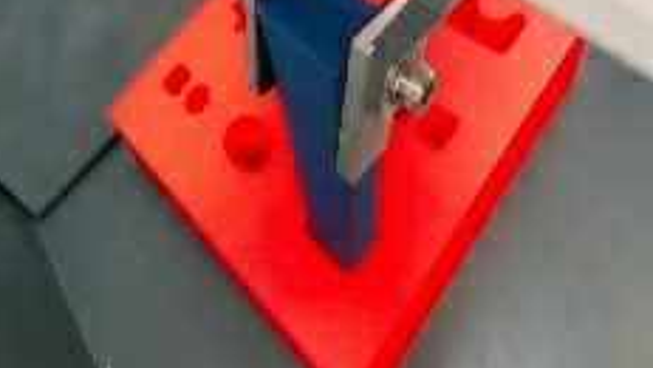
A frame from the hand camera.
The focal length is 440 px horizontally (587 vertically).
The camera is 255 millimetres above the tabletop.
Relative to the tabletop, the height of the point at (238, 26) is 48 millimetres.
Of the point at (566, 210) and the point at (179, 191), the point at (566, 210) is lower.
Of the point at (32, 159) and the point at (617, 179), the point at (617, 179) is lower.
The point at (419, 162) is 48 millimetres above the tabletop.
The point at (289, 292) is 49 millimetres above the tabletop.
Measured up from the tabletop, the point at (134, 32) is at 36 millimetres.
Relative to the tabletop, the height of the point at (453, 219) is 48 millimetres.
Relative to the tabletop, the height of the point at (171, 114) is 52 millimetres.
